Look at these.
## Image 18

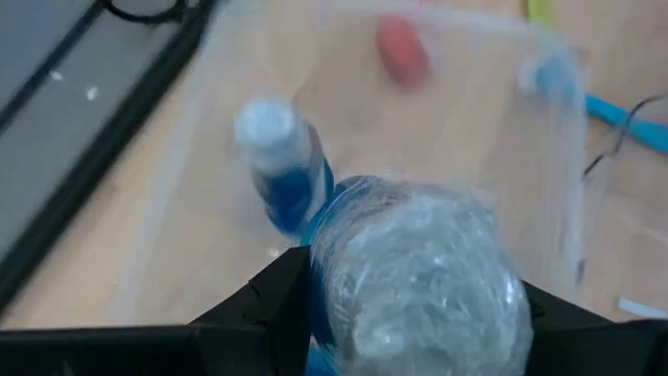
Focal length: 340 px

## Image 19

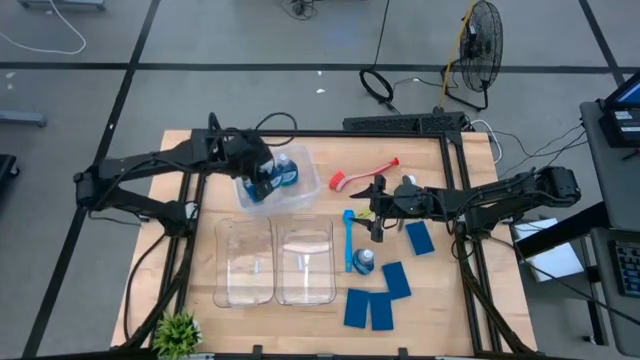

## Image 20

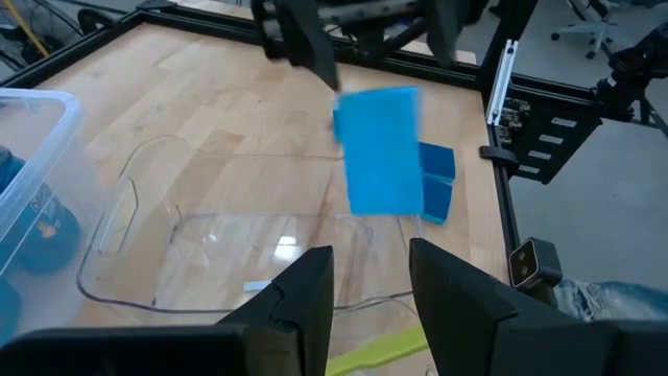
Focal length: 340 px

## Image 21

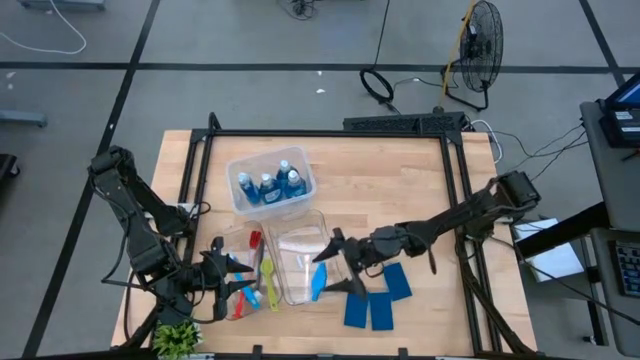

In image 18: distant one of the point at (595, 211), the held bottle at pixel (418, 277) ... The point at (595, 211)
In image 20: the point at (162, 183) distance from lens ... 423 mm
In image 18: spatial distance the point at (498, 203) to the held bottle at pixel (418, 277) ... 268 mm
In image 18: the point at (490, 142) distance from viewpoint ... 315 mm
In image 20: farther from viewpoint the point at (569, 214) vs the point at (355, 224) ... The point at (569, 214)
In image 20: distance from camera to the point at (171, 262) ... 354 mm
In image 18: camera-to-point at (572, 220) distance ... 296 mm
